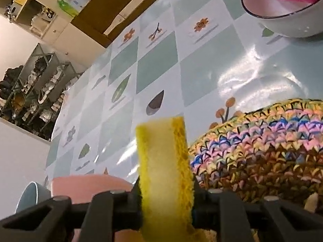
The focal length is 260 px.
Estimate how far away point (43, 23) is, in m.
2.335
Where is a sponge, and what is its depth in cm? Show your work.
Location: (165, 172)
Edges: (141, 194), (193, 183)
Size in the image = sqrt((193 - 141)^2 + (194 - 183)^2) = 53 px
Actual size: about 2.3 cm
Depth = focal length * actual size / size in the image = 260 * 2.3 / 53 = 11.3 cm
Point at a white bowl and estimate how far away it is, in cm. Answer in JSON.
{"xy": [290, 23], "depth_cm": 19.3}
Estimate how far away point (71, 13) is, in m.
2.356
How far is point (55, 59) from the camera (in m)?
2.603
